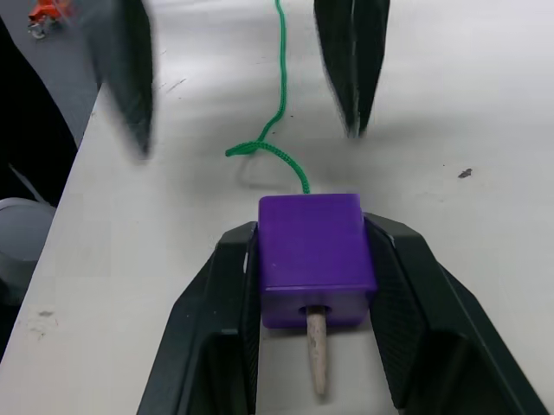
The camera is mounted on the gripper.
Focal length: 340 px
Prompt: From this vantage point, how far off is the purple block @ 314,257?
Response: 0.082 m

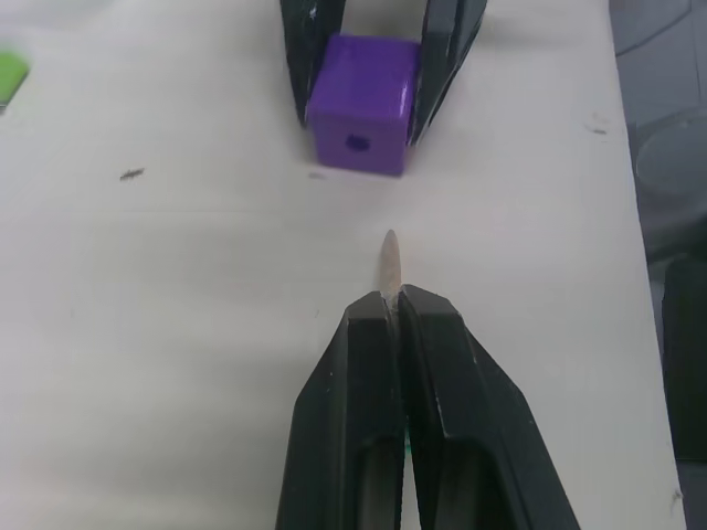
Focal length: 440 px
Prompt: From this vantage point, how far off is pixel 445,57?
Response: 0.120 m

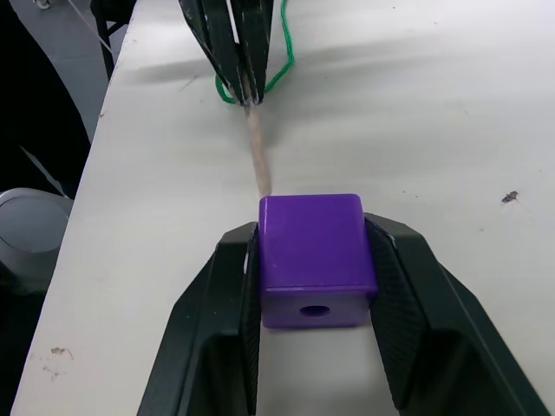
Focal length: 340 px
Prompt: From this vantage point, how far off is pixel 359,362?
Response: 0.091 m

